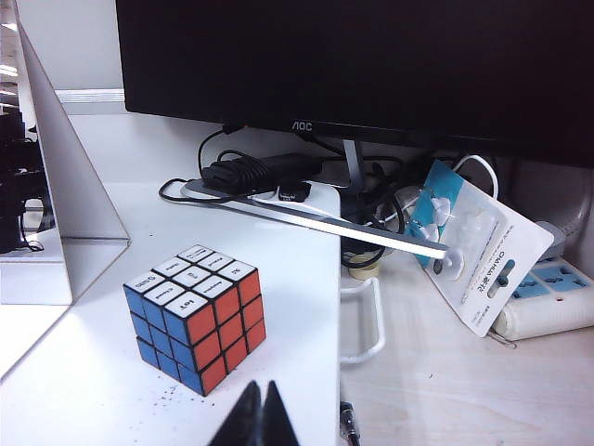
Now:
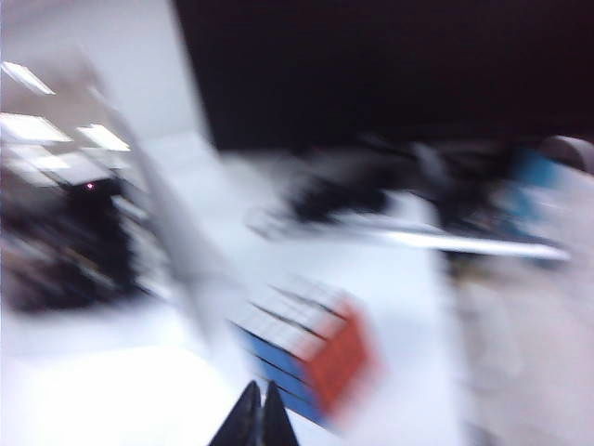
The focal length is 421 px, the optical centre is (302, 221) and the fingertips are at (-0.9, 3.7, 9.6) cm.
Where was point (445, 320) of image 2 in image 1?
[335, 302]
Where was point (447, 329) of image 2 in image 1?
[337, 311]
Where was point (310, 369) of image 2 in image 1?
[197, 335]
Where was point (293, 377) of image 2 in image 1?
[177, 342]
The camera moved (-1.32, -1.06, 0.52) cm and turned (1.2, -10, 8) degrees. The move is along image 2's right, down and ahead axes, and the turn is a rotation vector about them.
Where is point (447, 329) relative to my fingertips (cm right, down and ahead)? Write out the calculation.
Match in image 1: (337, 311)
Lens distortion: small
With the camera's turn undone = (337, 311) rotated by (-1.2, 10, -8) degrees = (426, 312)
Shift in x = 426 − 447 = -21 px
Pixels from centre = 426 − 302 = 124 px
Depth = (focal length × move right − pixels from centre × move ahead) ÷ shift = (421 × (-1.32) − 124 × 0.52) ÷ (-21) = (-555.72 − 64.48) ÷ (-21) = -620.2 ÷ (-21) = 29.5 cm
Right of the camera = (x − centre x) × depth ÷ focal length = (447 − 302) × 29.5 ÷ 421 = 10.2 cm
Down from the camera = (y − centre y) × depth ÷ focal length = (329 − 221) × 29.5 ÷ 421 = 7.6 cm
Offset = (right, down, depth) − fingertips = (10.2, 7.6, 29.5) − (-0.9, 3.7, 9.6) = (11.1, 3.9, 19.9) cm
Between the fingers? no
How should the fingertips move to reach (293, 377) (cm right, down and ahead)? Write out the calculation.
Match in image 1: (177, 342)
Lens distortion: small
With the camera's turn undone = (177, 342) rotated by (-1.2, 10, -8) degrees = (271, 358)
Shift in x = 271 − 293 = -22 px
Pixels from centre = 271 − 302 = -31 px
Depth = (focal length × move right − pixels from centre × move ahead) ÷ shift = (421 × (-1.32) − (-31) × 0.52) ÷ (-22) = (-555.72 − (-16.12)) ÷ (-22) = -539.6 ÷ (-22) = 24.5 cm
Right of the camera = (x − centre x) × depth ÷ focal length = (293 − 302) × 24.5 ÷ 421 = -0.5 cm
Down from the camera = (y − centre y) × depth ÷ focal length = (377 − 221) × 24.5 ÷ 421 = 9.1 cm
Offset = (right, down, depth) − fingertips = (-0.5, 9.1, 24.5) − (-0.9, 3.7, 9.6) = (0.4, 5.4, 14.9) cm
Between the fingers? no
